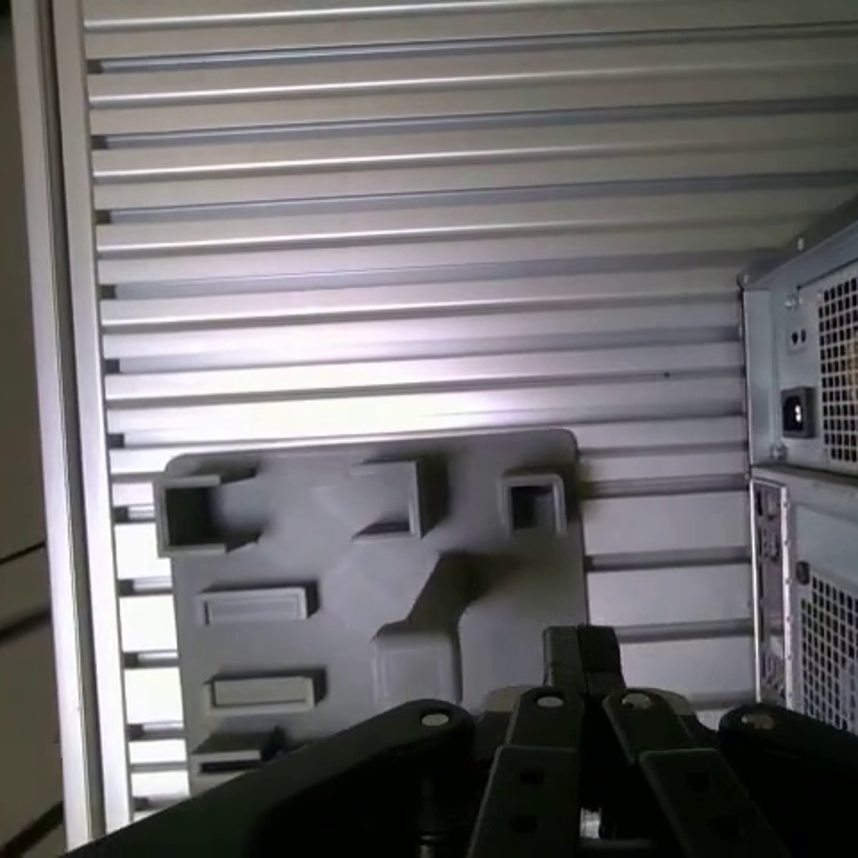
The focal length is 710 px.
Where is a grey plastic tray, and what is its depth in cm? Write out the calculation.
Location: (360, 580)
Opposite edges: (177, 624), (585, 595)
Size in pixels = sqrt((585 - 177)^2 + (624 - 595)^2) = 409 px
True size: about 21.6 cm
Distance = focal length * true size / size in pixels = 710 * 21.6 / 409 = 37.5 cm
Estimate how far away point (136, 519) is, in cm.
38.1
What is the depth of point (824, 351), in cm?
30.5
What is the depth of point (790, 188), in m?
0.37
